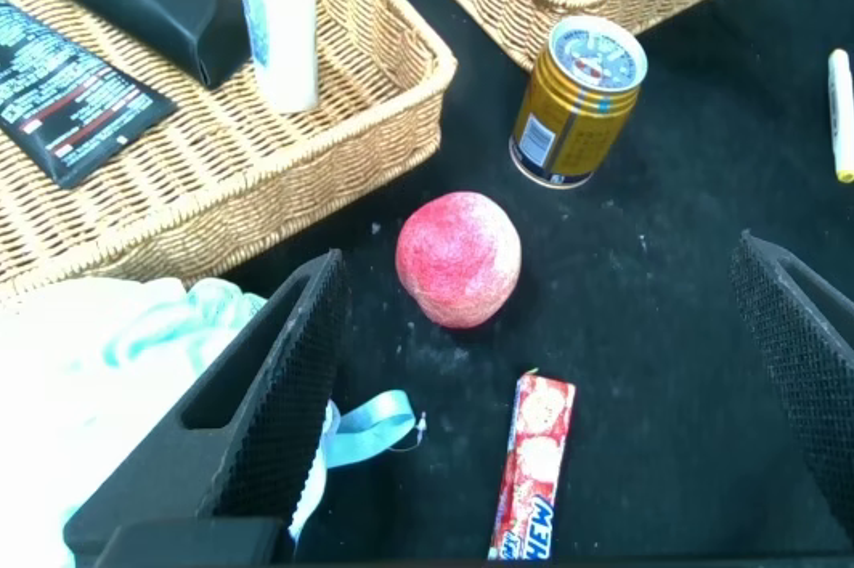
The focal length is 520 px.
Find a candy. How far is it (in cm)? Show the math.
Location: (544, 397)
Edges: (506, 465), (557, 474)
Span in the image = sqrt((557 - 506)**2 + (474 - 465)**2) = 52 px
Actual span ~ 2.6 cm
Distance = focal length * actual span / span in the image = 520 * 2.6 / 52 = 26.0 cm
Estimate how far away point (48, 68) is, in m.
0.29
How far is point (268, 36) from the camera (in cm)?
27.9
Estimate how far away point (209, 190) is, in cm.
23.5
